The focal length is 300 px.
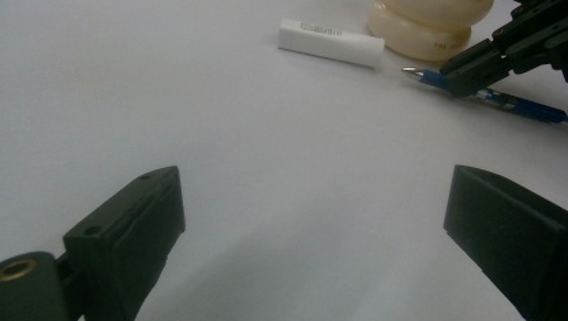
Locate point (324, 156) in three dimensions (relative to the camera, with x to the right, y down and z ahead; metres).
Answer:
(0.025, -0.003, 0.182)

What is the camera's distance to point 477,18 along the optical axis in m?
0.252

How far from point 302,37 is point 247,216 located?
0.548 ft

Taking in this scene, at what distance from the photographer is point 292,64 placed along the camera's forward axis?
0.244 metres

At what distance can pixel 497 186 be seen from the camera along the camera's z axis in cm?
7.2

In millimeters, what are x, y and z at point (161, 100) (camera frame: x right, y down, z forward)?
(-79, -39, 191)

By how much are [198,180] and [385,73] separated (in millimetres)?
193

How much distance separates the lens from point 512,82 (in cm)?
29.0

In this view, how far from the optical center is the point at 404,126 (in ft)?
0.706

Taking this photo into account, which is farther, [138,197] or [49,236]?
[49,236]

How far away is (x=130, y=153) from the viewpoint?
6.32 inches

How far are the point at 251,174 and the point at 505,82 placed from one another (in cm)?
27.9

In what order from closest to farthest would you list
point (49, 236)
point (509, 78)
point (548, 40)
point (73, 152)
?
1. point (49, 236)
2. point (73, 152)
3. point (548, 40)
4. point (509, 78)

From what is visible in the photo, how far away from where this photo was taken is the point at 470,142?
0.215m

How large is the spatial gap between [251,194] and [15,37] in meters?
0.207

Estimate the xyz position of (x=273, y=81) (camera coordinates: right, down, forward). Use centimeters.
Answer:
(-0.8, -6.0, 22.5)

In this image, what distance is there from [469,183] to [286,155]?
11.1cm

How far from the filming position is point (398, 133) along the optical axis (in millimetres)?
209

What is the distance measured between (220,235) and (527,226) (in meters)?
0.114

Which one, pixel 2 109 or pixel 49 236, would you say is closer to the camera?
pixel 49 236

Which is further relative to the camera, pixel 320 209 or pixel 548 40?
pixel 548 40

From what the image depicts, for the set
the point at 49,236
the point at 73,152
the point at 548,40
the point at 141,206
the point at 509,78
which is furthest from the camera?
the point at 509,78

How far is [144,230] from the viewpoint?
0.068m
